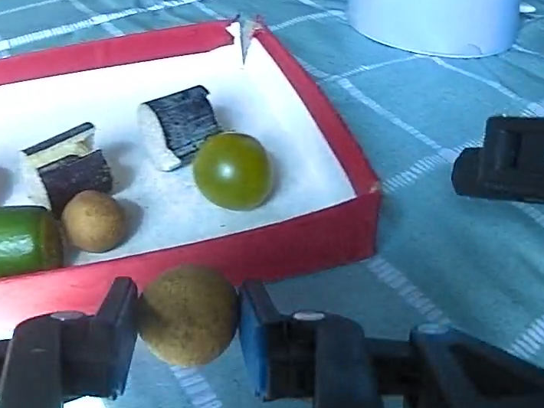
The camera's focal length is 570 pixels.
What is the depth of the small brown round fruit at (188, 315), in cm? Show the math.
True span ≈ 2.6 cm
Edges: (182, 367), (194, 265)
Span in the image = sqrt((194 - 182)^2 + (367 - 265)^2) = 103 px
Distance = focal length * true span / span in the image = 570 * 2.6 / 103 = 14.4 cm
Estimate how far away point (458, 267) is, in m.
0.214
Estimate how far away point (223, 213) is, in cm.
25.4
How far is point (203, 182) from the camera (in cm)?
24.6
